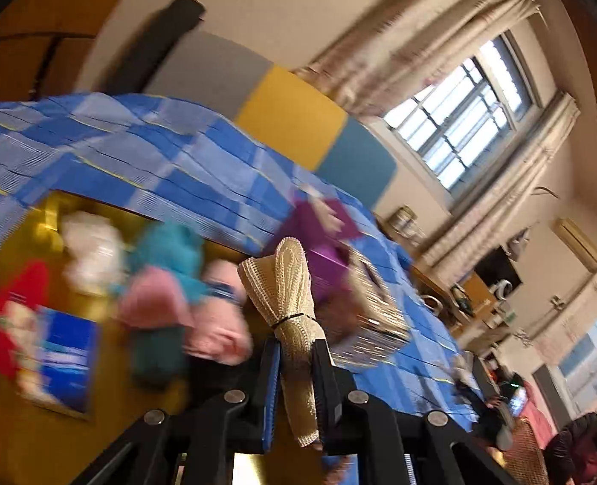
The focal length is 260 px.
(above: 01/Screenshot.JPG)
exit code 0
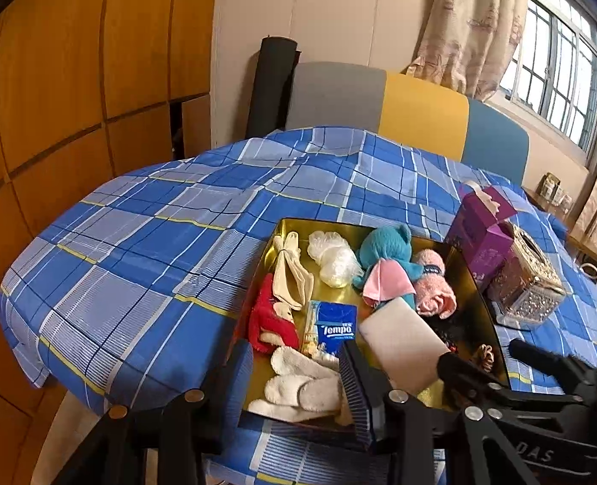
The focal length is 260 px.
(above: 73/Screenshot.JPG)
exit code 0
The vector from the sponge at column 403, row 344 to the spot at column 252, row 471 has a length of 18.0 centimetres.
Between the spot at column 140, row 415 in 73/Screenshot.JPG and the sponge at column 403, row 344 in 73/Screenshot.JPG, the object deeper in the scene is the sponge at column 403, row 344 in 73/Screenshot.JPG.
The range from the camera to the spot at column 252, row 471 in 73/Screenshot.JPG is 15.7 centimetres.
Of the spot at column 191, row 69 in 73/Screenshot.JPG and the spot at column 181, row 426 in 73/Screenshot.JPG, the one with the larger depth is the spot at column 191, row 69 in 73/Screenshot.JPG.
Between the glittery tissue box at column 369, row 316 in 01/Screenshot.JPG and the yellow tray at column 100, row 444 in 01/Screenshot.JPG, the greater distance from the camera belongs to the glittery tissue box.
